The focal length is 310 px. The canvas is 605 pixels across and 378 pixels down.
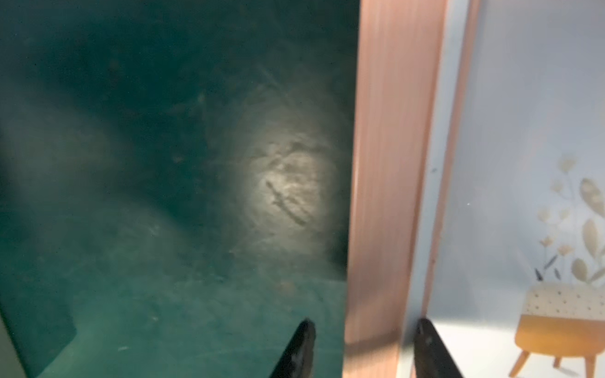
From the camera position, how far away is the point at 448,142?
7.6 centimetres

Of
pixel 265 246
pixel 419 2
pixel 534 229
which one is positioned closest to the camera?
pixel 419 2

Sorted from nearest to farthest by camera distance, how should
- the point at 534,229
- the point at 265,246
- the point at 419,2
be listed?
the point at 419,2 < the point at 534,229 < the point at 265,246

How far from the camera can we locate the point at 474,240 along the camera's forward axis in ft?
0.289

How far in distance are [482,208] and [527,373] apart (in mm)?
67

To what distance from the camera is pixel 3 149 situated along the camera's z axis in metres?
0.122

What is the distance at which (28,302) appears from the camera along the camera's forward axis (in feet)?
0.494

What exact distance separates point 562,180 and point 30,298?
200mm

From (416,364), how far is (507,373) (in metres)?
0.047

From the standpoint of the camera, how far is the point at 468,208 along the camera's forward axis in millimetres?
84

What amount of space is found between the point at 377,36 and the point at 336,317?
0.093 metres

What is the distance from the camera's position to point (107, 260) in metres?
0.132

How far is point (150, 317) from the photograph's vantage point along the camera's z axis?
13.9 cm

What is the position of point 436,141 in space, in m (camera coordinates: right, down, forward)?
(0.033, -0.011, 0.072)

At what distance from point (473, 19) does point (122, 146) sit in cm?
10.9

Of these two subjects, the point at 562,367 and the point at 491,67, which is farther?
the point at 562,367

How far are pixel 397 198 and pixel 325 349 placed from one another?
0.077 meters

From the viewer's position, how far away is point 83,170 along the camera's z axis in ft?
0.388

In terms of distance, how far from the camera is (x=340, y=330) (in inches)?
4.74

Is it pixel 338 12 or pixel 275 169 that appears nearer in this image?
pixel 338 12

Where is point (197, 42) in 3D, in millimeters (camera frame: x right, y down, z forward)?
(-28, -39, 91)

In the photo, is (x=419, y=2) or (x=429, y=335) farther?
(x=429, y=335)

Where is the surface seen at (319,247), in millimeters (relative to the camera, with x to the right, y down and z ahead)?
(7, 18, 108)
